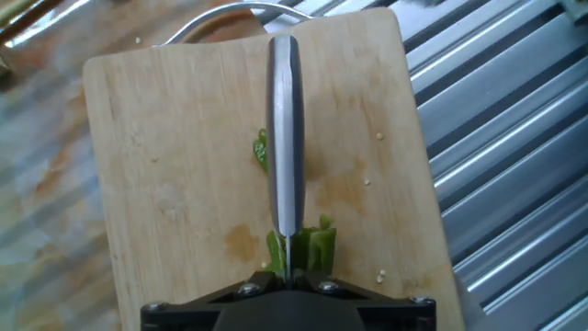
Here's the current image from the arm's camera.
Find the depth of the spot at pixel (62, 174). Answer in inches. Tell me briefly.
The spot at pixel (62, 174) lies at roughly 12.3 inches from the camera.
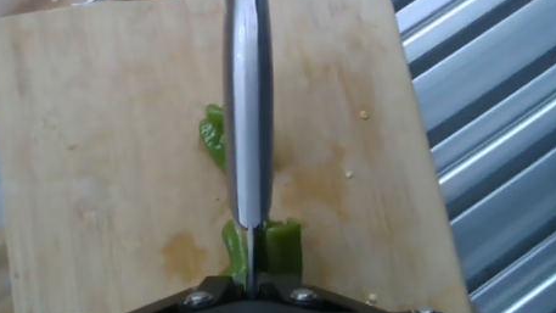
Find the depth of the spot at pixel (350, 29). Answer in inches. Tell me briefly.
The spot at pixel (350, 29) lies at roughly 12.4 inches from the camera.
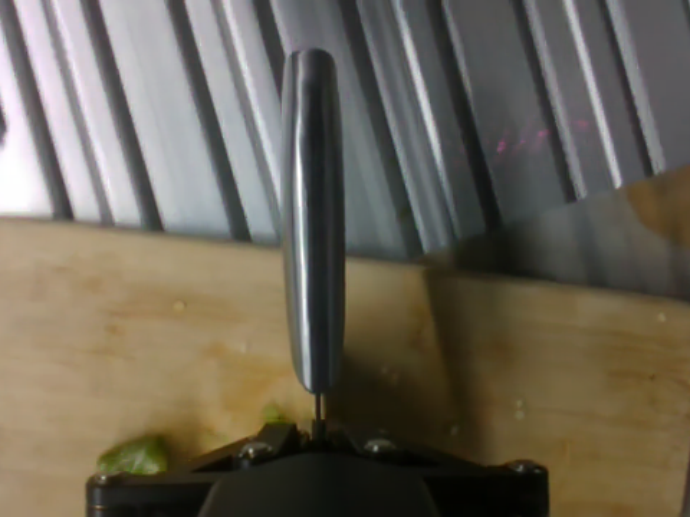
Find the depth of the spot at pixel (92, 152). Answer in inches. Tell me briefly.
The spot at pixel (92, 152) lies at roughly 12.3 inches from the camera.
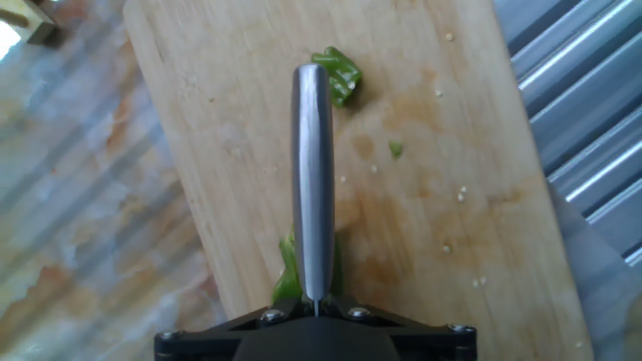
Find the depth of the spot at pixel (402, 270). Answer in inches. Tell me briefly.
The spot at pixel (402, 270) lies at roughly 12.2 inches from the camera.
